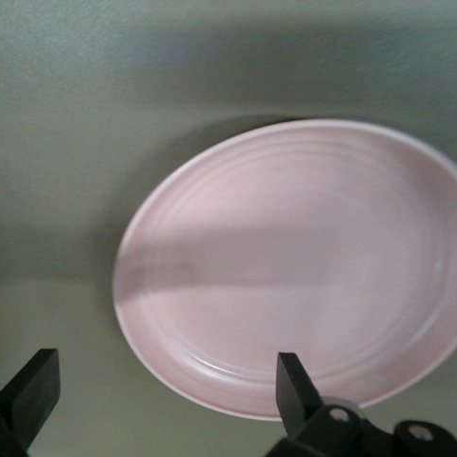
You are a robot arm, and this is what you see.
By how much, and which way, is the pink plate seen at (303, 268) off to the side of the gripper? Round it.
right by 8 cm
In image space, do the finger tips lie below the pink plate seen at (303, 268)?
yes
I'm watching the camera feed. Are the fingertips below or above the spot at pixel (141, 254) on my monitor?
below
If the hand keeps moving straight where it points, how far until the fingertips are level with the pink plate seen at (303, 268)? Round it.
6 cm
